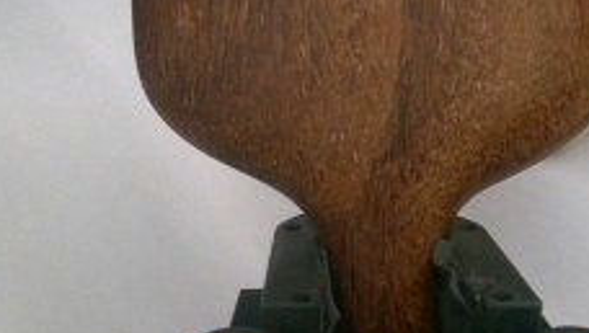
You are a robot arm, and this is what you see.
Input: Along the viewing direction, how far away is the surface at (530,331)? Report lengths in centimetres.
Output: The camera is 7.0 centimetres from the surface at (530,331).
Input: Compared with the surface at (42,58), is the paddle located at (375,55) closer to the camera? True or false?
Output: True
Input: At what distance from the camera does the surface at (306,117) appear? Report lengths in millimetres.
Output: Roughly 88 millimetres.
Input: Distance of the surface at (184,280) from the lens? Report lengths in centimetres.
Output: That's 20.3 centimetres.
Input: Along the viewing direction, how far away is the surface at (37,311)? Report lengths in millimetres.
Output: I'd say 191 millimetres.
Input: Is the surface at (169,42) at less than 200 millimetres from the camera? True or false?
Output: True
